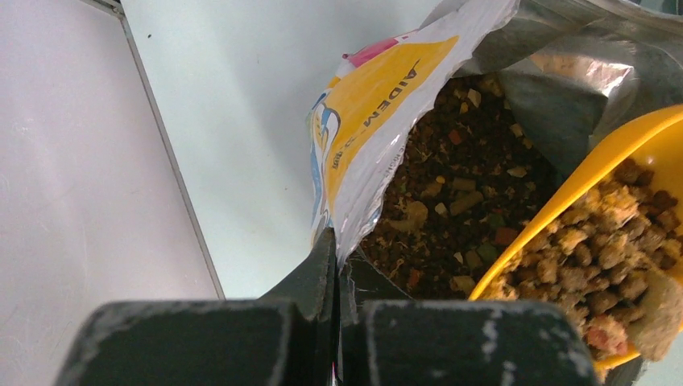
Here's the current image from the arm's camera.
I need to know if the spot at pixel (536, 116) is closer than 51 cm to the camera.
Yes
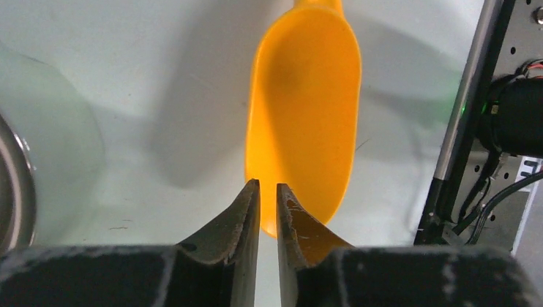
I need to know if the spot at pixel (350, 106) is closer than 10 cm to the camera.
No
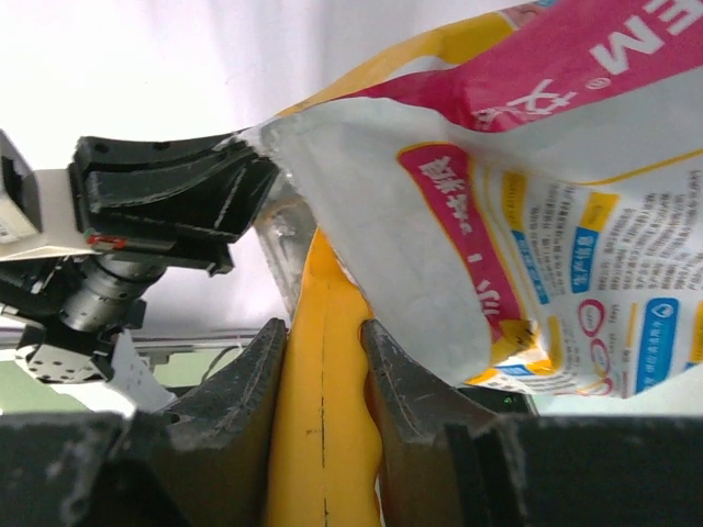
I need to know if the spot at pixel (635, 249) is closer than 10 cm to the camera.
No
